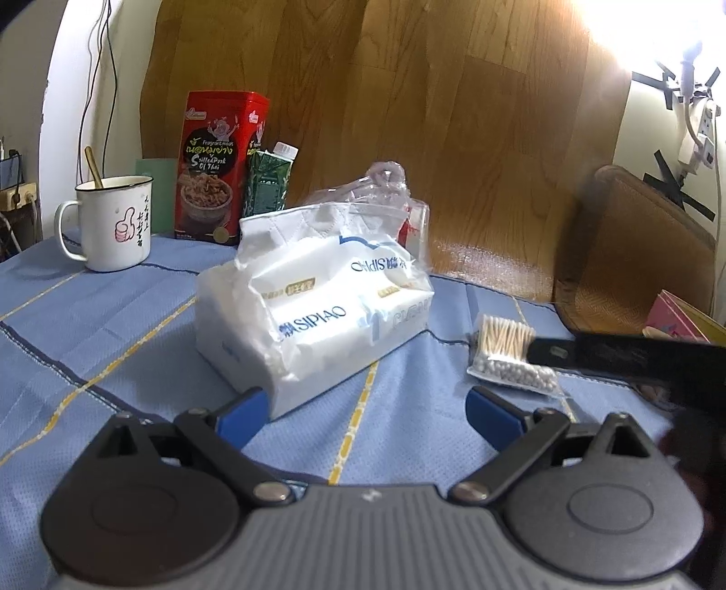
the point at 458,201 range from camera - 0.450 m
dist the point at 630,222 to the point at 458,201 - 0.280 m
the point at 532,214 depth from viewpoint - 0.443 m
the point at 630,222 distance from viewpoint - 0.391 m
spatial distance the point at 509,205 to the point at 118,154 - 0.662 m
